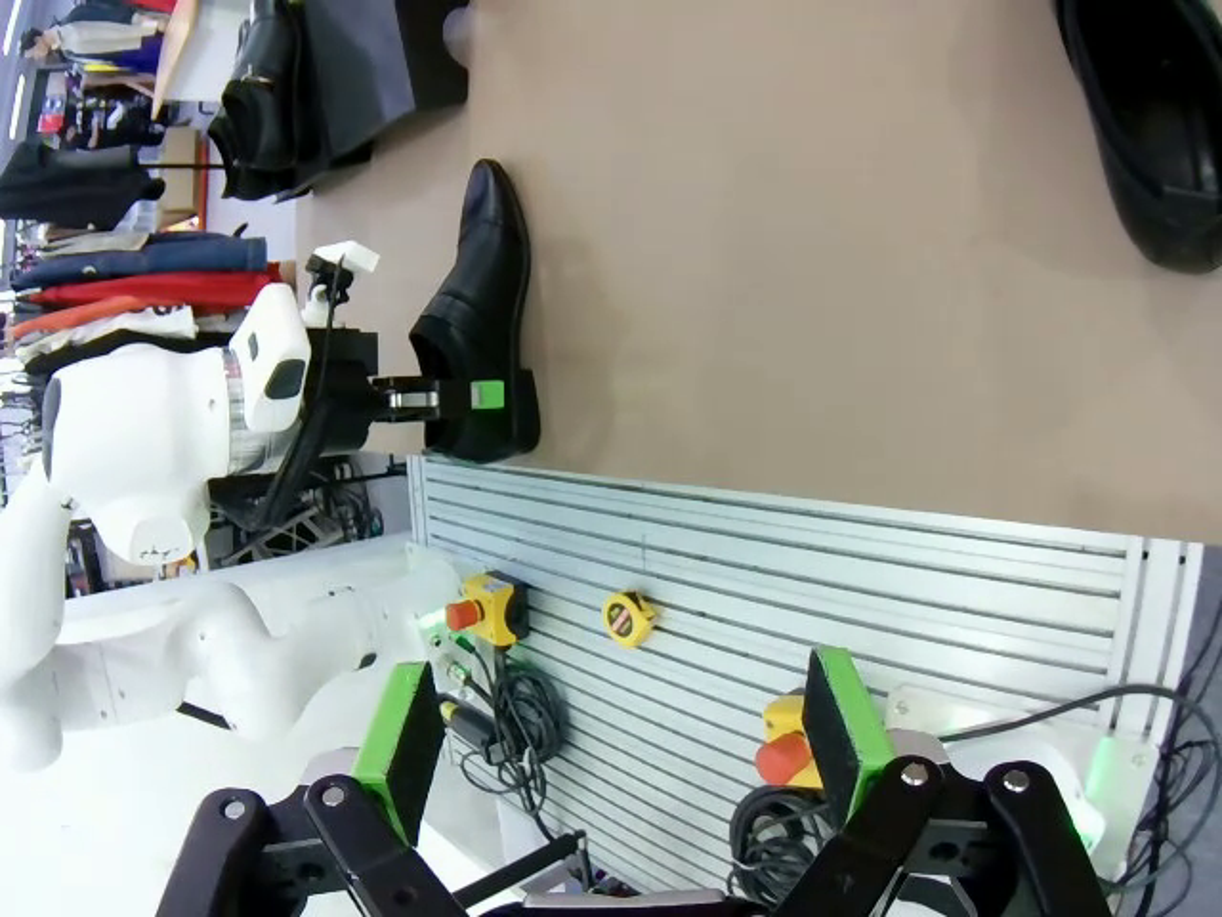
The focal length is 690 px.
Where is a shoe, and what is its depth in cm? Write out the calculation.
Location: (464, 335)
Edge pixels: (423, 314), (522, 309)
Size in the image = sqrt((522 - 423)^2 + (314 - 309)^2) = 99 px
Physical size ≈ 8.6 cm
Distance from the camera = focal length * physical size / size in the image = 690 * 8.6 / 99 = 59.9 cm
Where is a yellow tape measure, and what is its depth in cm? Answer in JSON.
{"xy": [631, 616], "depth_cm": 73.9}
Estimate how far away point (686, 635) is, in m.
0.717
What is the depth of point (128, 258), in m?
1.370
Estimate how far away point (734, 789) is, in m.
0.698
